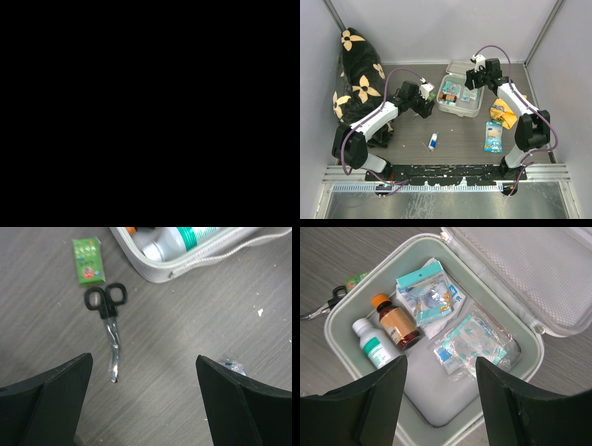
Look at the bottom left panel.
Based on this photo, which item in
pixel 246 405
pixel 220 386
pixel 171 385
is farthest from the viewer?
pixel 171 385

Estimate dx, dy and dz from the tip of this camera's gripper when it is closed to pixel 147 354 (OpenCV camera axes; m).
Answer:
(0.005, 0.009, 0.120)

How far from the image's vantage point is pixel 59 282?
0.856ft

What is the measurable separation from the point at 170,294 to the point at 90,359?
0.159m

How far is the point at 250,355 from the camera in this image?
266mm

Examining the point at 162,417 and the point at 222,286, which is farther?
the point at 162,417

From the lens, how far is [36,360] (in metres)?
0.275

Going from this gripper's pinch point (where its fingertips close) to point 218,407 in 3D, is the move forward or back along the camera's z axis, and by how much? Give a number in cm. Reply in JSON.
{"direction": "back", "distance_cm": 4.5}

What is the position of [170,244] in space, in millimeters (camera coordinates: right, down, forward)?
(29, -107, 205)

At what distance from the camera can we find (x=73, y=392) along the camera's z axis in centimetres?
11.2

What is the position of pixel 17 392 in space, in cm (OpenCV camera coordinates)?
(-5.0, 2.1, 6.9)

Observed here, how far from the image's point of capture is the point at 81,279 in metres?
0.241

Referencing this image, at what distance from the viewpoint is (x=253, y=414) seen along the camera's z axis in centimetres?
7.1

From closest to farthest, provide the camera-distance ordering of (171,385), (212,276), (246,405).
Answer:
(246,405) → (212,276) → (171,385)

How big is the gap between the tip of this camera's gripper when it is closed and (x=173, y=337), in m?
0.125

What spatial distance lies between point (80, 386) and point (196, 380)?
194 millimetres

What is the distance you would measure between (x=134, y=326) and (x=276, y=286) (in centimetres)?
21.2

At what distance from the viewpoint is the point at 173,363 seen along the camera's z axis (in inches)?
10.65

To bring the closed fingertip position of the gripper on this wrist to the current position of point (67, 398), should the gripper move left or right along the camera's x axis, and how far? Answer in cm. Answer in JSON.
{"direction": "left", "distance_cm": 4.3}

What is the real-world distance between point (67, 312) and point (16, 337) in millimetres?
92

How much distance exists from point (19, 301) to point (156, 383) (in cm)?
24.1

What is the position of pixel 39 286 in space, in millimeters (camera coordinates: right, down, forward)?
(-158, -76, 262)

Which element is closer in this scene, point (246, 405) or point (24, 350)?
point (246, 405)

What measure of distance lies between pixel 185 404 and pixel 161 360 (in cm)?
7.9

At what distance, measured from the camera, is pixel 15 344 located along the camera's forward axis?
27.3cm

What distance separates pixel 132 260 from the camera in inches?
8.99
